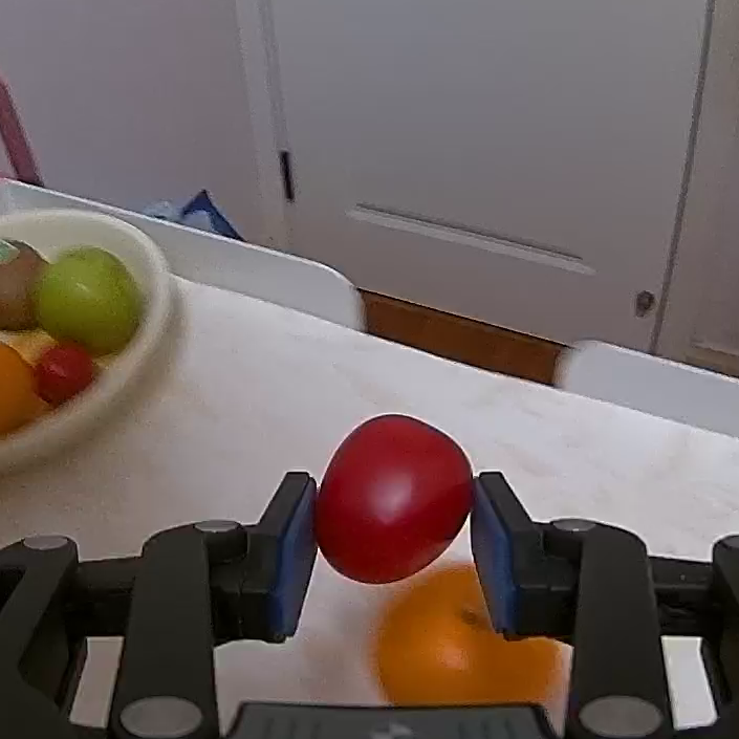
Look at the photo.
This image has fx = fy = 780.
(1) Given the green apple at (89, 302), is the red tomato at (391, 505) left or right of it in the image?
Solution: right
(2) Along the horizontal axis of the image, is the red tomato at (391, 505) left or right of the kiwi?
Solution: right
(3) Find the red tomato at (391, 505) in the image. Is the red fruit at (65, 368) to the right or left of it?
Solution: left
(4) Is a gripper opening of 60 mm too small to fit around the red tomato at (391, 505)? Return a boolean.
Solution: false
(5) To reach the white bowl at (53, 231), which way would the red tomato at (391, 505) need to slide across the image, right or left?
Solution: left
